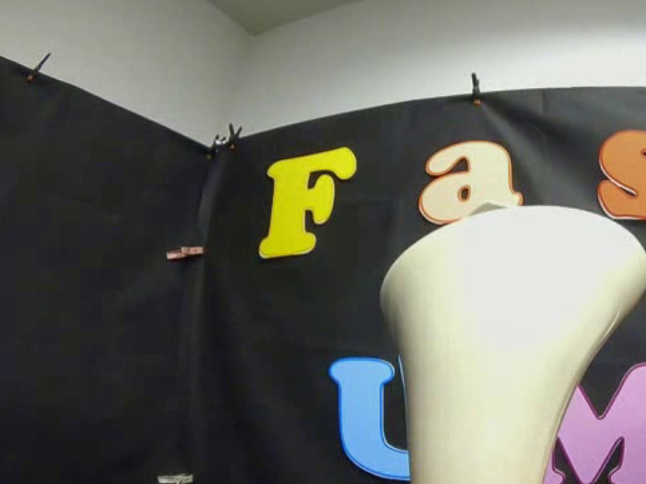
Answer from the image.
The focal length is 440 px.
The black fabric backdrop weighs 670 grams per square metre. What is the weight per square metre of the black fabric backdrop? 670 grams
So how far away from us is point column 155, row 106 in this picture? 156.5 cm.
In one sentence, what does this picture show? It shows a flared cream-white object up close in front of a black cloth backdrop decorated with big colourful letters.
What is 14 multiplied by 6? 84
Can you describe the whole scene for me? A smooth cream-white object with a wide, rounded top that narrows downward fills the right foreground. Behind it, black fabric hangs across the corner of a room, held by clips, with large colourful letters on it. Pale walls and part of the ceiling show above the fabric.
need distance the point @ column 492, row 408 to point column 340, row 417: 90.7 cm.
